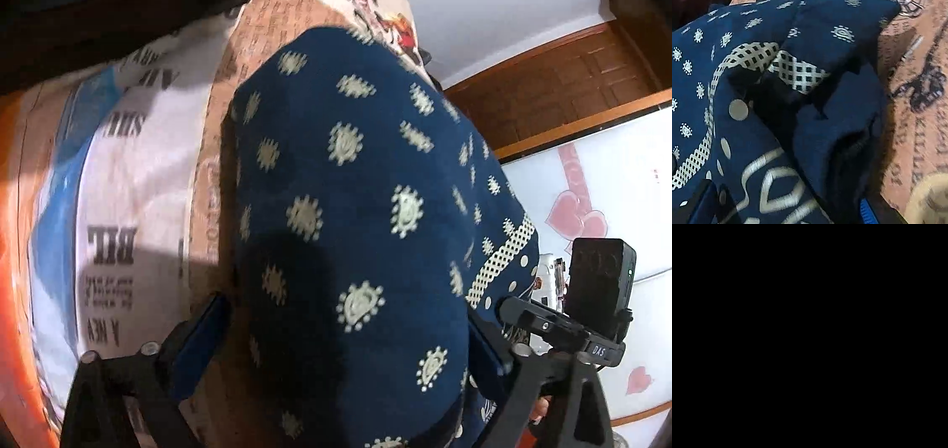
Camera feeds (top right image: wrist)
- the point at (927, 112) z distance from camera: 11.2 cm
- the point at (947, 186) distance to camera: 8.8 cm
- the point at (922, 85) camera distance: 12.5 cm
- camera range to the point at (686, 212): 7.7 cm
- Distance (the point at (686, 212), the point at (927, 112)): 11.5 cm
